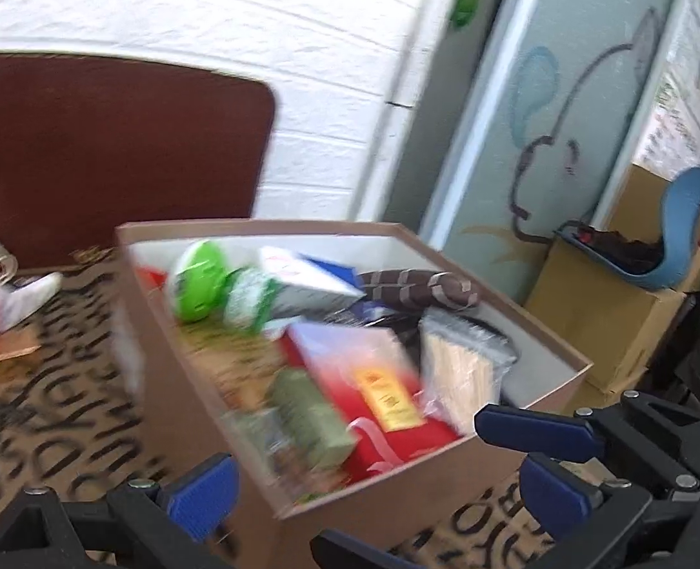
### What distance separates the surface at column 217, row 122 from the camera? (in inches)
19.6in.

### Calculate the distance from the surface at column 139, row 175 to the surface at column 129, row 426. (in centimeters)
27.6cm.

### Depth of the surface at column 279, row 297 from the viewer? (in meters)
0.397m.

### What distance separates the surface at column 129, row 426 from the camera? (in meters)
0.319m.

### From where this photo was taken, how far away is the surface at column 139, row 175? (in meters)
0.472m.

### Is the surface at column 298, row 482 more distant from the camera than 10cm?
Yes.

